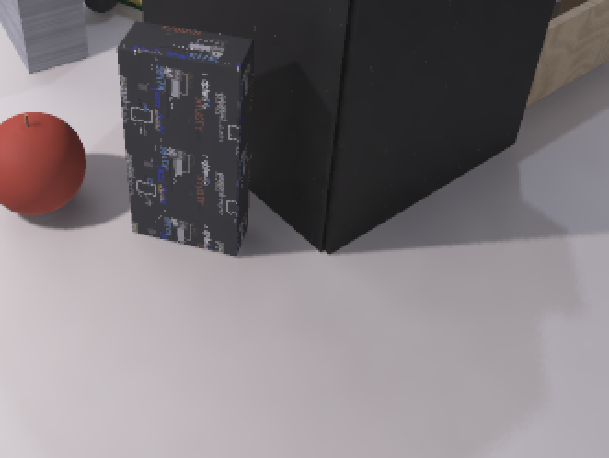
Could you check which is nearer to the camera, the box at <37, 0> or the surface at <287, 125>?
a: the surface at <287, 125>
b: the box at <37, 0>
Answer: a
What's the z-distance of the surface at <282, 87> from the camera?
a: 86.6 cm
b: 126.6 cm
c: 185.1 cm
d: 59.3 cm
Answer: d
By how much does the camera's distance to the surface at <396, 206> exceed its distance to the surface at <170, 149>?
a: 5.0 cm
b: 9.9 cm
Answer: b
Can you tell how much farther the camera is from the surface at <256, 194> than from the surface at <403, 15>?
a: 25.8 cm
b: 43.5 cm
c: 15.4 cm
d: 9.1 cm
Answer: c
